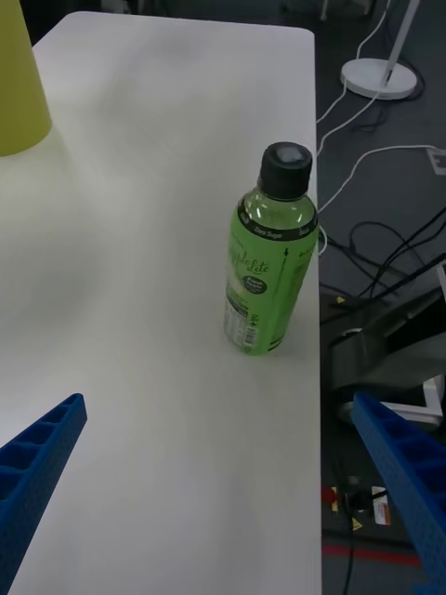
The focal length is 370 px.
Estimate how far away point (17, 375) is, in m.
0.354
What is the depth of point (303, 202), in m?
0.239
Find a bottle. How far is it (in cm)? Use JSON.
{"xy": [273, 236], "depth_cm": 23.7}
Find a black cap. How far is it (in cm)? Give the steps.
Location: (282, 170)
Edge pixels: (280, 199), (290, 142)
Size in pixels = √((290 - 280)² + (199 - 142)²) = 58 px
Real size ≈ 3.5 cm
Distance from the camera = focal length · real size / size in pixels = 370 · 3.5 / 58 = 22.3 cm
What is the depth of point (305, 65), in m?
0.756
